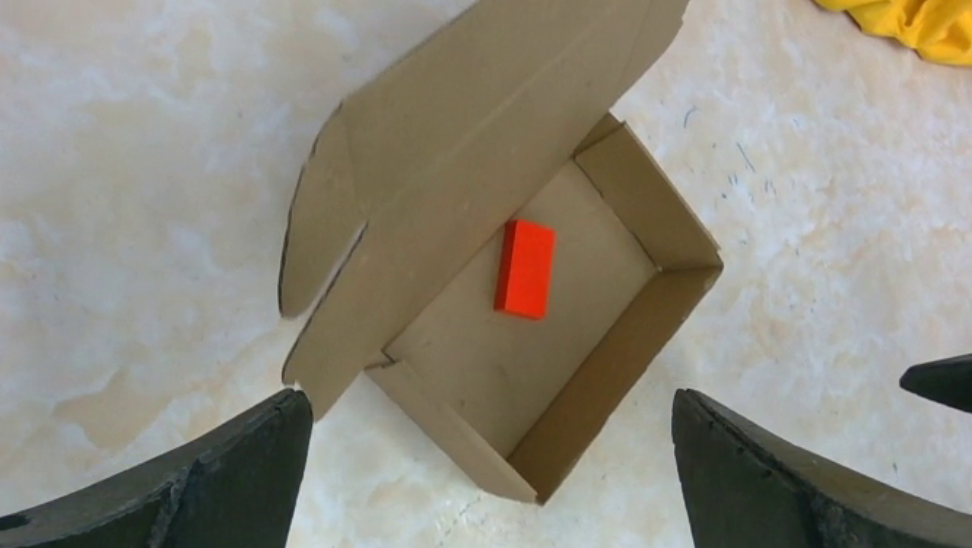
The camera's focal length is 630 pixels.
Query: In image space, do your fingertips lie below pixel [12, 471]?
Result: no
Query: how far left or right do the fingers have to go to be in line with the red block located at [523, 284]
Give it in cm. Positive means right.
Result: 1.8
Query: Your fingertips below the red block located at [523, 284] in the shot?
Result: yes
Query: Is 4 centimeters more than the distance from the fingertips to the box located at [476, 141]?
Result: no
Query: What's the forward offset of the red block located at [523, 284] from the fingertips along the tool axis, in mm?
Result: 151
